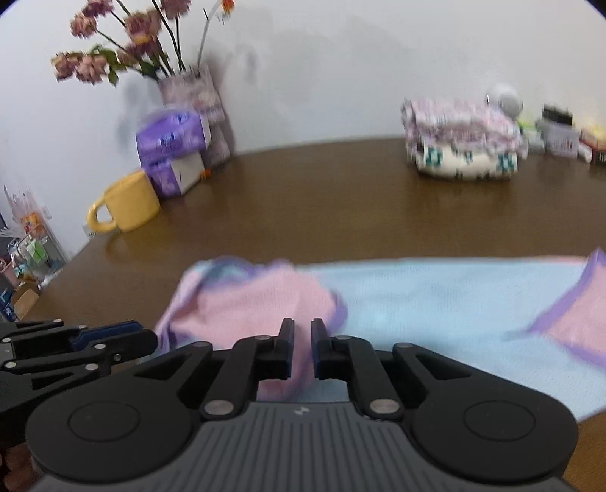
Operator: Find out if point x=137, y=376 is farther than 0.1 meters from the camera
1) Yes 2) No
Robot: 2
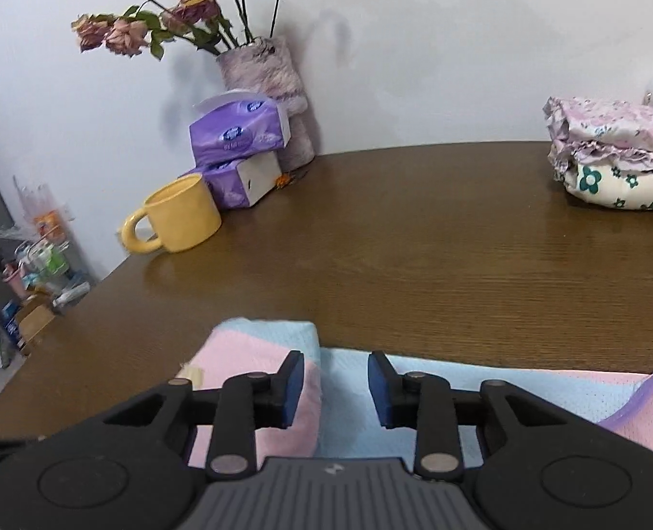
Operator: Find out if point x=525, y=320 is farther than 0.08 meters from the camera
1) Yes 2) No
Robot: 1
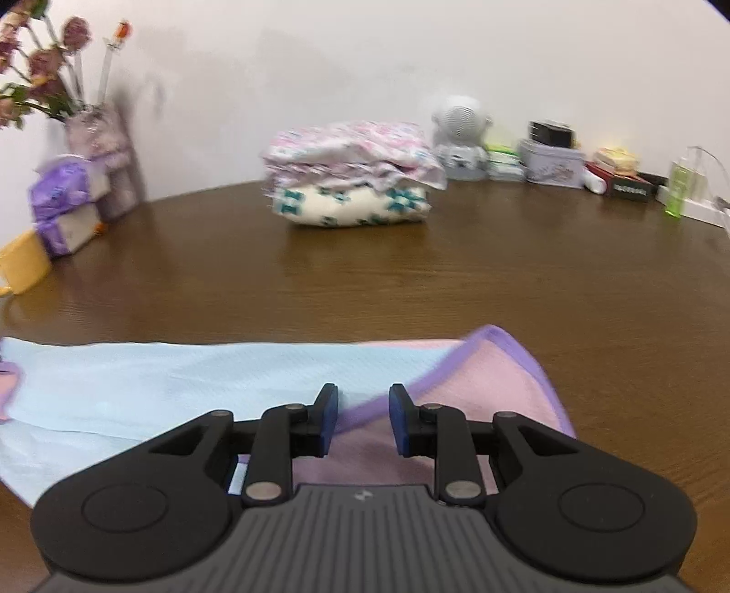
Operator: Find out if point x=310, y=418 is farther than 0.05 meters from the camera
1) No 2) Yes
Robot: 2
